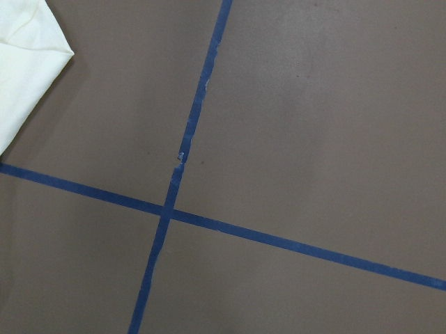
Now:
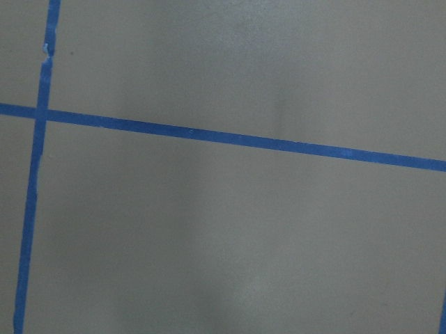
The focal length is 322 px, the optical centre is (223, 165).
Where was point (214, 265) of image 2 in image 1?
out of view
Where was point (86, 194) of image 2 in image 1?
[194, 290]
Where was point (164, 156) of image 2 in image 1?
[270, 265]
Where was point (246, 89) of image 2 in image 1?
[351, 213]
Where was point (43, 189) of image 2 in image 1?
[157, 281]
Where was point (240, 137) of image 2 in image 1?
[341, 256]
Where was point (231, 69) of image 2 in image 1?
[340, 194]
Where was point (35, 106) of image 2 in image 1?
[162, 204]
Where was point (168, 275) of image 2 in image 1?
out of view
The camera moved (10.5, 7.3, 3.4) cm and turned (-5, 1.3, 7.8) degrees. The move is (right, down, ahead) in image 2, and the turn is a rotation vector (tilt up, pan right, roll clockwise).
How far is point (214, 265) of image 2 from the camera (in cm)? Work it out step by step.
Same point in image 1: out of view, so can't triangulate
Estimated depth ≈ 30.2 cm
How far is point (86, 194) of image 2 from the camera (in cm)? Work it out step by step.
Same point in image 1: (194, 290)
Lens distortion: small
With the camera's turn undone = (194, 290) rotated by (5, -1.3, -7.8) degrees = (203, 262)
Parallax in x = 203 - 86 = 117 px
Pixels from centre = 203 - 223 = -20 px
Depth = (focal length * move right - pixels from centre * move ahead) / parallax = (322 * 10.5 - (-20) * 3.4) / 117 = (3381 - (-68)) / 117 = 3449 / 117 = 29.5 cm
